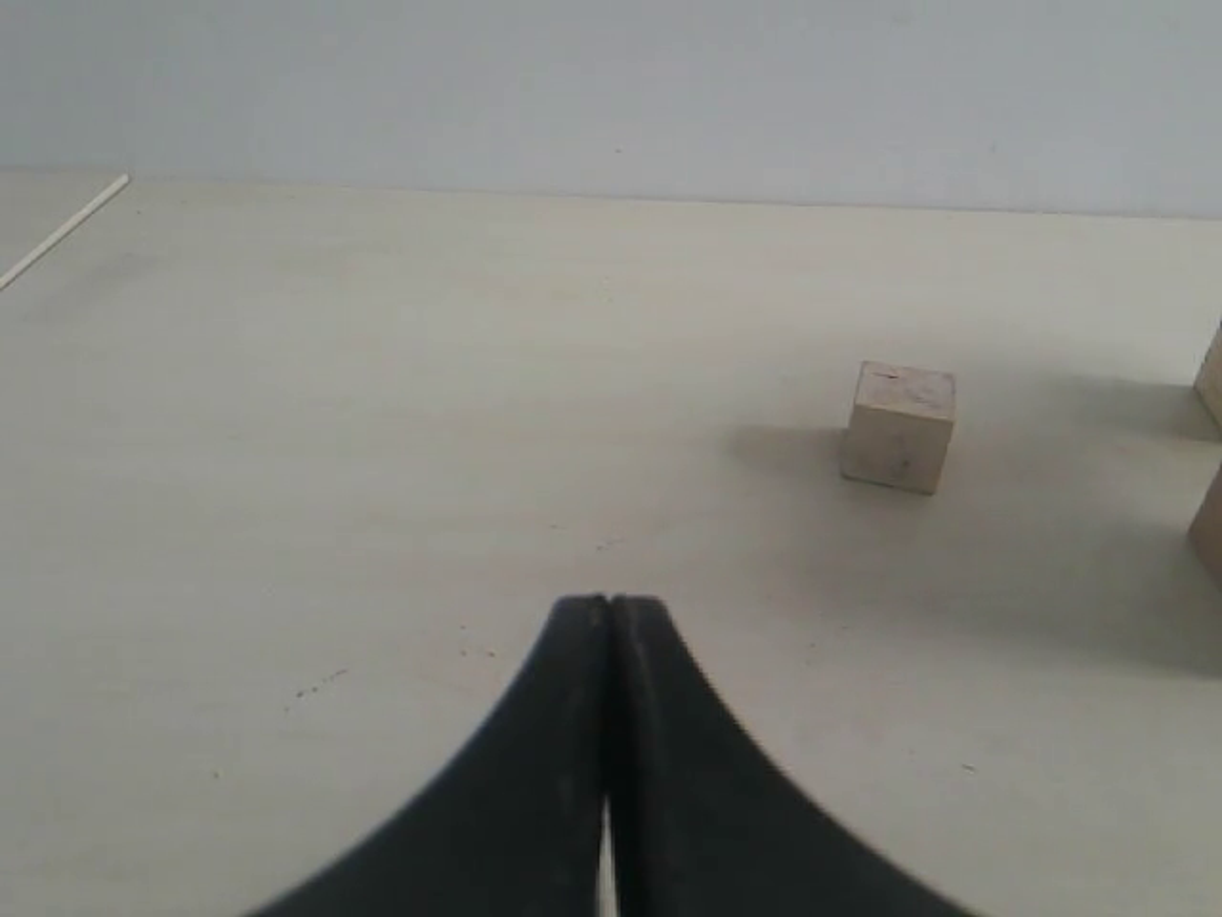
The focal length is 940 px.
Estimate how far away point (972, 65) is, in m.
0.605
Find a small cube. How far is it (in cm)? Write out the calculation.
Location: (902, 421)
Edges: (887, 483), (912, 369)
Apparent size = sqrt((912 - 887)^2 + (483 - 369)^2) = 117 px
True size ≈ 5.1 cm
Depth = focal length * true size / apparent size = 940 * 5.1 / 117 = 41.0 cm
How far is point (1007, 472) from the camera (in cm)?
42.4
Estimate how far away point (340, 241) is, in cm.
60.3
